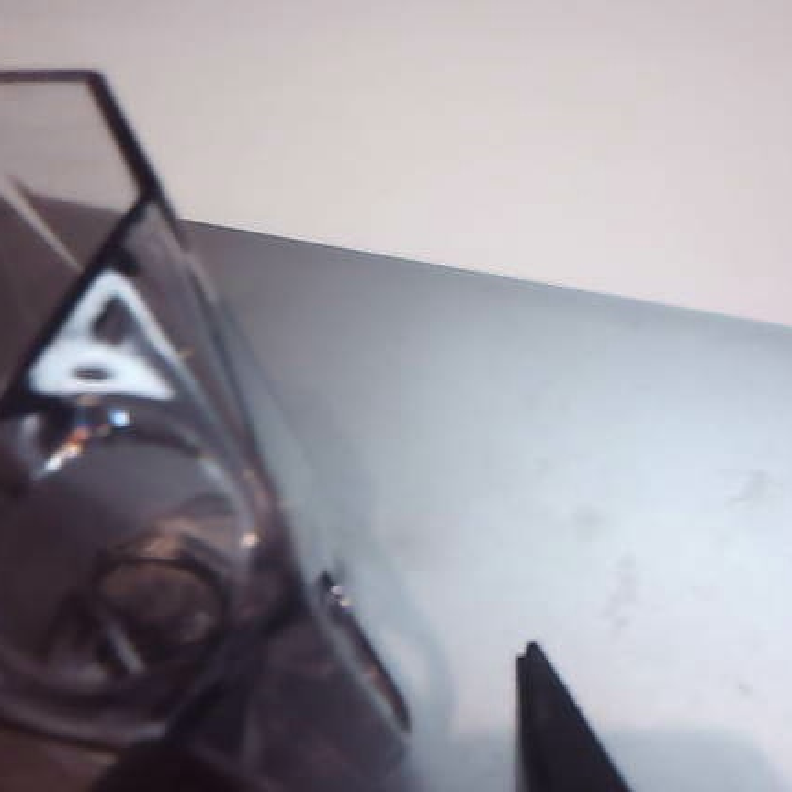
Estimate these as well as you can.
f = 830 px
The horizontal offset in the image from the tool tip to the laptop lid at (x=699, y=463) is fifty-five millimetres to the right.
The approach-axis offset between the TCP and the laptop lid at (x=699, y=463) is seventy-five millimetres.
